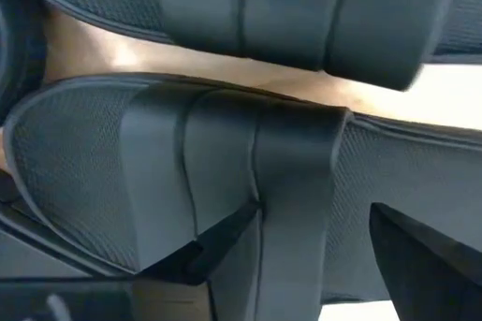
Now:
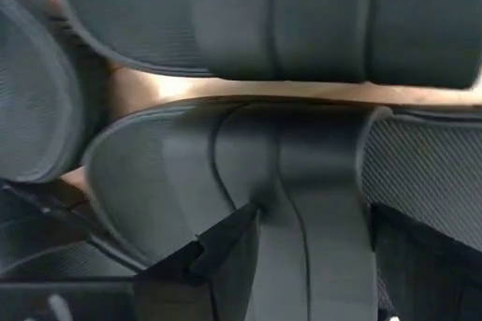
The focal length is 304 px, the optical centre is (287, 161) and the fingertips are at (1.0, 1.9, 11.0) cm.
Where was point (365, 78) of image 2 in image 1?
[322, 67]
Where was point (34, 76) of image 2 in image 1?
out of view
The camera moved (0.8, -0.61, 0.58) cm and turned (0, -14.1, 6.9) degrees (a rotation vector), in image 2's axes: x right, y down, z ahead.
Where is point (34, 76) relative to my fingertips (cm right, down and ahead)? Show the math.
Match in image 1: out of view, so can't triangulate
Depth ≈ 12.2 cm
Right of the camera ≈ -10.3 cm
Down from the camera ≈ -3.5 cm
From the fingertips = (right, down, depth) − fingertips = (-10.3, -3.5, 12.2) − (1.0, 1.9, 11.0) = (-11.3, -5.4, 1.2) cm
Between the fingers? no
